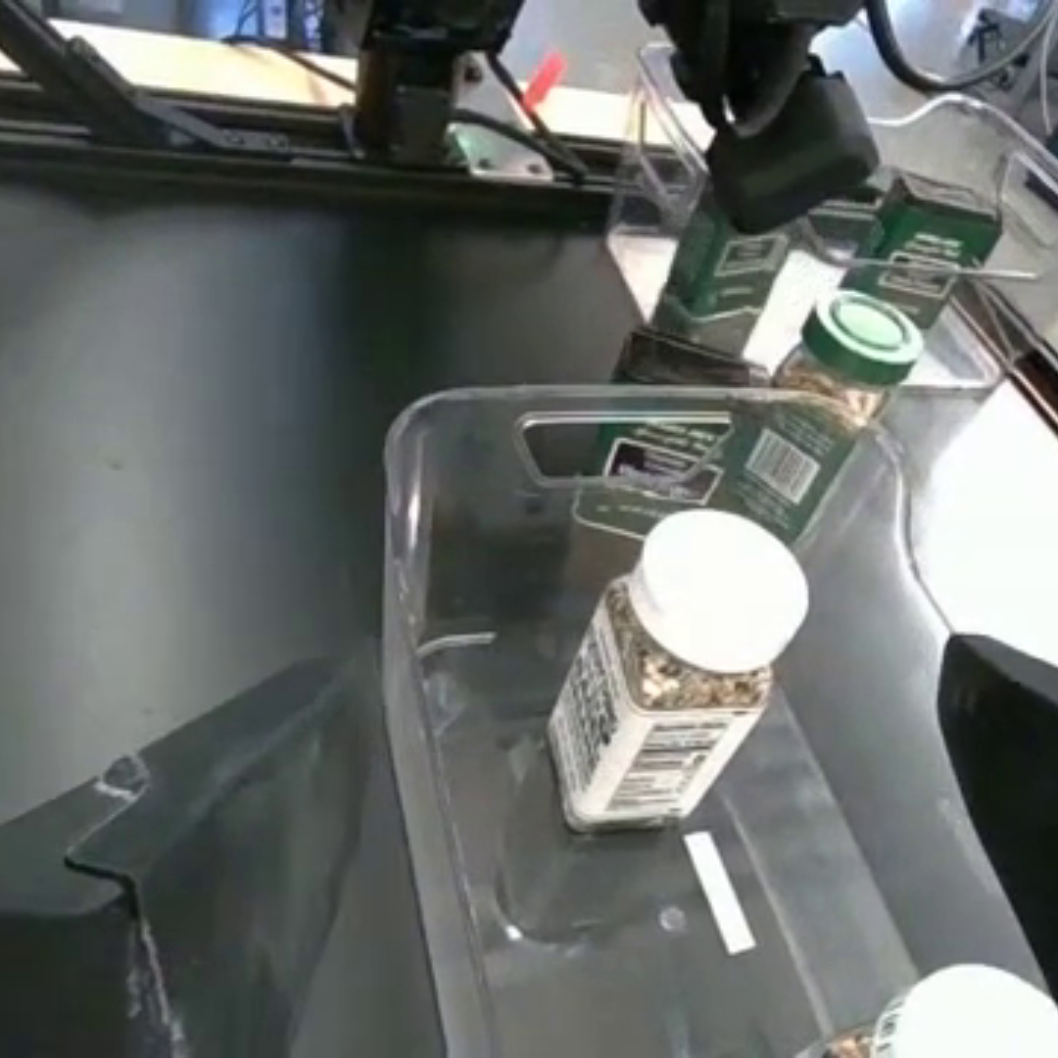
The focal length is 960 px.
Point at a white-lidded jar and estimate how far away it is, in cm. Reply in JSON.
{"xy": [697, 618], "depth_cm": 23.8}
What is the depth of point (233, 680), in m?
0.316
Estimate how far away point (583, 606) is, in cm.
37.0
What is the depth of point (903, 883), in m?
0.326
